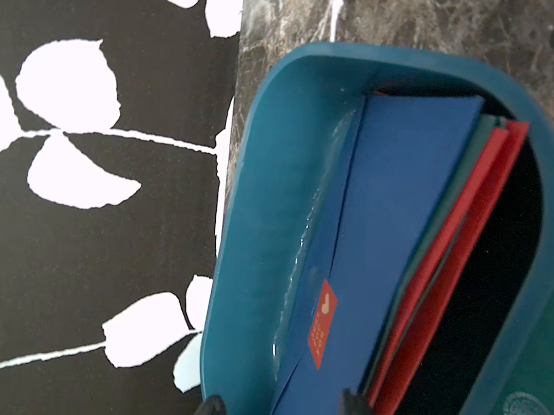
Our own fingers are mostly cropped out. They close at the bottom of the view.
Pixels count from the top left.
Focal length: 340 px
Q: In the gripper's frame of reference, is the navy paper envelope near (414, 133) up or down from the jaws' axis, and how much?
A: Up: 5.4 centimeters.
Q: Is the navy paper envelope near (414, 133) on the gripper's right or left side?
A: Right.
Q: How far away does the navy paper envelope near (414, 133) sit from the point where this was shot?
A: 13.3 centimeters.
